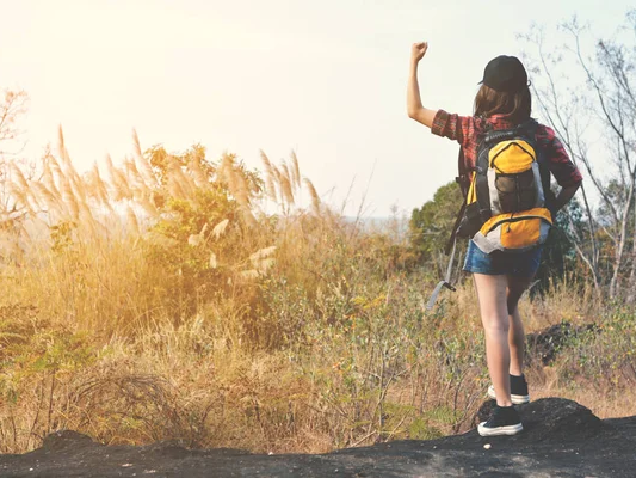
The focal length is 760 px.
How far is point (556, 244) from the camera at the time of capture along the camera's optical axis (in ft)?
36.3

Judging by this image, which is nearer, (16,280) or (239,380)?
(239,380)

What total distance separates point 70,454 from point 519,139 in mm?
2531

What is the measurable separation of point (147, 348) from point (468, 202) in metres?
3.40

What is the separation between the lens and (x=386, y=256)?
933 cm

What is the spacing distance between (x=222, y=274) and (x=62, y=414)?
3211 mm

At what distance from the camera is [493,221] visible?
3.55 meters

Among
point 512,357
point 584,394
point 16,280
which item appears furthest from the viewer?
point 16,280

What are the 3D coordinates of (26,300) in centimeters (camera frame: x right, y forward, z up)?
(-243, 633, -51)

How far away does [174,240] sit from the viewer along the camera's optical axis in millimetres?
7155

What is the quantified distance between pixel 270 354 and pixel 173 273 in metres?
1.20

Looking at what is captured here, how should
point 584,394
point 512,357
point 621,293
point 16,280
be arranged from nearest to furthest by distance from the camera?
1. point 512,357
2. point 584,394
3. point 16,280
4. point 621,293

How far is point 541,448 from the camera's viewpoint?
3.49 metres

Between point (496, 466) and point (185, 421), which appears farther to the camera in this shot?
point (185, 421)

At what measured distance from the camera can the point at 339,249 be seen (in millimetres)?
7138

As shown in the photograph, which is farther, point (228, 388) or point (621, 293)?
point (621, 293)

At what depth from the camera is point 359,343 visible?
4983 mm

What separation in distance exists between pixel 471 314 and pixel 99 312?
11.8 ft

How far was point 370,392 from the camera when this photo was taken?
163 inches

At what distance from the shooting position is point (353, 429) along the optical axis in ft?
13.8

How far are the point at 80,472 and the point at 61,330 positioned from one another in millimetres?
2176

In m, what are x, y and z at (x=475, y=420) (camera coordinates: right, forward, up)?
(0.86, 4.15, -0.98)

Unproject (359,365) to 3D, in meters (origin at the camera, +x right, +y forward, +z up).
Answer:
(0.25, 4.58, -0.76)
